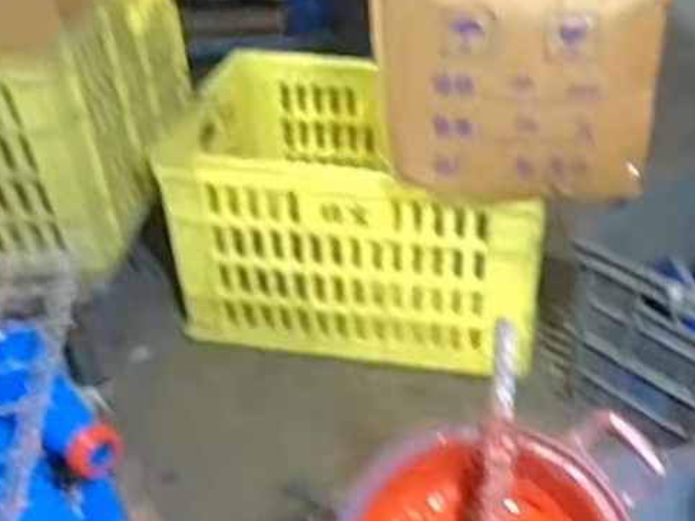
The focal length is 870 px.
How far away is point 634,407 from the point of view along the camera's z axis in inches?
42.53

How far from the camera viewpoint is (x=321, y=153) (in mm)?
1483

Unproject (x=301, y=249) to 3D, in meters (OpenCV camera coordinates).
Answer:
(-0.059, -0.015, 1.193)

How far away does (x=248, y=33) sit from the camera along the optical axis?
75.98 inches

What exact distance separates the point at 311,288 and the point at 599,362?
40.8 cm

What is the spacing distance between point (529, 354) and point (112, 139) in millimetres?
660

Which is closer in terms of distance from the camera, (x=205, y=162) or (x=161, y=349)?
(x=205, y=162)

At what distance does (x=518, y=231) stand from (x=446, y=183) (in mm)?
152

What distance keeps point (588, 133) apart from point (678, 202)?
0.45 metres

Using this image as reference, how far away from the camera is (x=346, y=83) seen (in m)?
1.40

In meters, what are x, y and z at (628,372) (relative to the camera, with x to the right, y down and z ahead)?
(0.353, 0.141, 1.067)

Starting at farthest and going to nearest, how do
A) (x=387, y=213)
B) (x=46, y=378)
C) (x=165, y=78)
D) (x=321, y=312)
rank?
(x=165, y=78) > (x=321, y=312) > (x=387, y=213) > (x=46, y=378)

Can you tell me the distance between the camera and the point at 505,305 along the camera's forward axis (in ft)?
3.84

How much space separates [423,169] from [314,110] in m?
0.48

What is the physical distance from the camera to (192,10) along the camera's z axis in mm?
1924

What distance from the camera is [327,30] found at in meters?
2.17

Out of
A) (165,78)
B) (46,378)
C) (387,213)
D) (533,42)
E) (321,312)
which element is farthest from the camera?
(165,78)

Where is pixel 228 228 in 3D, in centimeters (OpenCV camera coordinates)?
(-15.8, -4.4, 120.2)

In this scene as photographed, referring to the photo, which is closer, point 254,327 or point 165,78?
point 254,327

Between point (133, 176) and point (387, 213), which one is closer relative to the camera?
point (387, 213)

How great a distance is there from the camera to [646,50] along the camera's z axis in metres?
0.90

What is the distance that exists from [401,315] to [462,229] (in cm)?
17.5

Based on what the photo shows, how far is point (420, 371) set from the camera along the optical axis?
129.8cm
